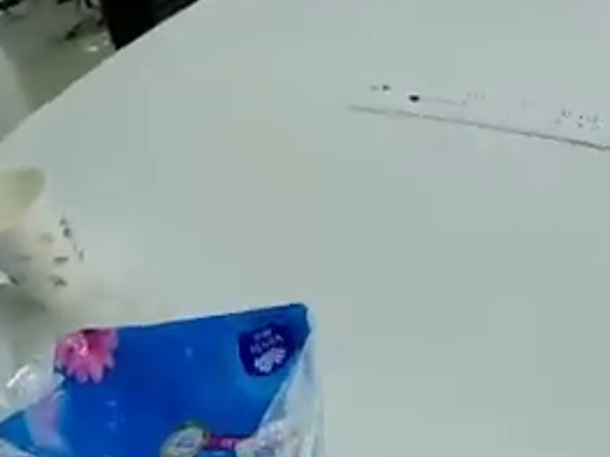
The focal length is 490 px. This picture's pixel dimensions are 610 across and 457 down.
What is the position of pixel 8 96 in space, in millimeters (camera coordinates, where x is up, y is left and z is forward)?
(588, 1255, 1775)

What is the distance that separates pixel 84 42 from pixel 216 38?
385.4 centimetres

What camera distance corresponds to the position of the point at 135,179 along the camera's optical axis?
40.9 centimetres

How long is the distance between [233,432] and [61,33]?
5.078m

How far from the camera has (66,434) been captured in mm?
155

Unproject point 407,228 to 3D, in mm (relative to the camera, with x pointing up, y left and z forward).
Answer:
(0, -64, 304)

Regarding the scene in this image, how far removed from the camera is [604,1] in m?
0.568

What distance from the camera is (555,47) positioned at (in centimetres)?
46.5

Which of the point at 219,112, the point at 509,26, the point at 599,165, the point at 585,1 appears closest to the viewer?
the point at 599,165

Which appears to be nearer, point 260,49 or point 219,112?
point 219,112

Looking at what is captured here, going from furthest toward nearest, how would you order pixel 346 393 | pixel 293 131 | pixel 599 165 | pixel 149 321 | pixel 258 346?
pixel 293 131, pixel 599 165, pixel 149 321, pixel 346 393, pixel 258 346

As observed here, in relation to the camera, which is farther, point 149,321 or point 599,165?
point 599,165

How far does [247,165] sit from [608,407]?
12.08 inches

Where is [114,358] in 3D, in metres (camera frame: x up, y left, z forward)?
(-0.051, 0.075, 0.179)

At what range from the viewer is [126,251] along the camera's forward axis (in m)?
0.337

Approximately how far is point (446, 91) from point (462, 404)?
30.1 cm

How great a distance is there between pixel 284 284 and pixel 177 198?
0.441ft

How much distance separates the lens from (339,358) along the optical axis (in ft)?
0.799

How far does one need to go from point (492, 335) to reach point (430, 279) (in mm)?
51

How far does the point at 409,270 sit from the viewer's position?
278 millimetres

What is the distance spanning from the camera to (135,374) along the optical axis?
0.563 ft

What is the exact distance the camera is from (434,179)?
335mm

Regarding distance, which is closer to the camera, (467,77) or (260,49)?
(467,77)
